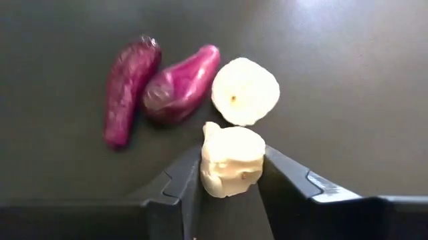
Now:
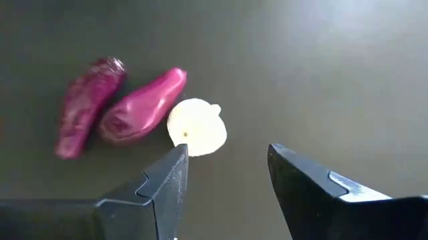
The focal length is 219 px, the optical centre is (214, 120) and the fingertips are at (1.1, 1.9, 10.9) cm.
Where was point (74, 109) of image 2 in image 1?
[118, 86]
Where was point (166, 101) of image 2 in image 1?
[205, 73]
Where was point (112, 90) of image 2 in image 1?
[150, 66]
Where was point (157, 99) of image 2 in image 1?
[195, 70]
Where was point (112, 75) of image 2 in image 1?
[148, 50]
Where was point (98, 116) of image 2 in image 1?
[140, 94]
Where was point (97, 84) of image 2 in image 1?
[135, 60]
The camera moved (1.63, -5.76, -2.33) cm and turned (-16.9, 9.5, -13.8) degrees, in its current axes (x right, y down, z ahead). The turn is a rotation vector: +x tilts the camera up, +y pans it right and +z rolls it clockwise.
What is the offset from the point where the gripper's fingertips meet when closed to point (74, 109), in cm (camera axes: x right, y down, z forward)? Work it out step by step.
In image 1: (118, 86)
Lens distortion: small
Without the rotation = (118, 86) rotated by (16.9, -9.5, 13.8) degrees = (78, -26)
Shift in y = -26 - 109 = -135 px
Pixels from centre = -26 - 120 = -146 px
Depth = (focal length · move down - pixels from centre · move ahead) / shift = (219 · (-5.76) - (-146) · (-2.33)) / (-135) = (-1261.44 - 340.18) / (-135) = -1601.62 / (-135) = 11.9 cm
Right of the camera = (x - centre x) · depth / focal length = (74 - 214) · 11.9 / 219 = -7.6 cm
Down from the camera = (y - centre y) · depth / focal length = (109 - 120) · 11.9 / 219 = -0.6 cm
Offset = (right, down, depth) - fingertips = (-7.6, -0.6, 11.9) - (1.1, 1.9, 10.9) = (-8.7, -2.5, 1.0) cm
Would closing now pinch that exact spot? no
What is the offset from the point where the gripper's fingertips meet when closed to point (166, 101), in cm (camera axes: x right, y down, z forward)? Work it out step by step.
In image 1: (205, 73)
Lens distortion: small
Without the rotation = (205, 73) rotated by (16.9, -9.5, 13.8) degrees = (187, -8)
Shift in y = -8 - 101 = -109 px
Pixels from centre = -8 - 120 = -128 px
Depth = (focal length · move down - pixels from centre · move ahead) / shift = (219 · (-5.76) - (-128) · (-2.33)) / (-109) = (-1261.44 - 298.24) / (-109) = -1559.68 / (-109) = 14.3 cm
Right of the camera = (x - centre x) · depth / focal length = (166 - 214) · 14.3 / 219 = -3.1 cm
Down from the camera = (y - centre y) · depth / focal length = (101 - 120) · 14.3 / 219 = -1.2 cm
Offset = (right, down, depth) - fingertips = (-3.1, -1.2, 14.3) - (1.1, 1.9, 10.9) = (-4.2, -3.1, 3.4) cm
Would closing now pinch that exact spot? no
